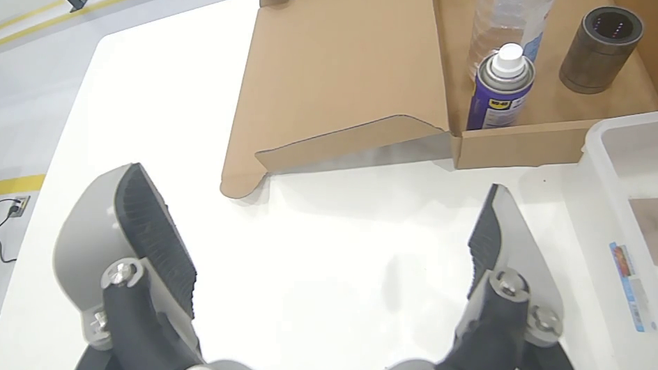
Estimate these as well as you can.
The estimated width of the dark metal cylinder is 0.05 m.
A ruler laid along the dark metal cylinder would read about 0.08 m.
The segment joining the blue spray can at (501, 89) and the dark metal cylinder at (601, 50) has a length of 0.12 m.
